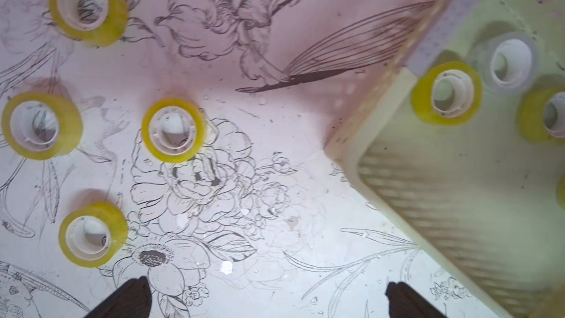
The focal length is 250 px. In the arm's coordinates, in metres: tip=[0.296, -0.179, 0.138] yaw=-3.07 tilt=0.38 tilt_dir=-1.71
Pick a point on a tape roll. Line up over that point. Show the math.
Tape roll: pixel (89, 9)
Where the gripper would land: (259, 199)
Offset right in the picture: about -0.132 m
Offset up in the picture: about 0.146 m
Picture right, in the arm's axes = (cos(yaw), sin(yaw)) = (cos(-3.07), sin(-3.07)) = (-0.997, -0.072)
Picture up, in the arm's axes = (-sin(yaw), cos(yaw)) = (0.072, -0.997)
Move = offset right * picture right + offset up * picture up = -0.132 * (-0.997, -0.072) + 0.146 * (0.072, -0.997) = (0.142, -0.136) m
New position = tip + move = (0.296, -0.179) + (0.142, -0.136) = (0.438, -0.315) m
Length of the move = sqrt(0.142^2 + (-0.136)^2) = 0.197 m
Lined up before the move (within 0.02 m)? 0.197 >= 0.02, so no
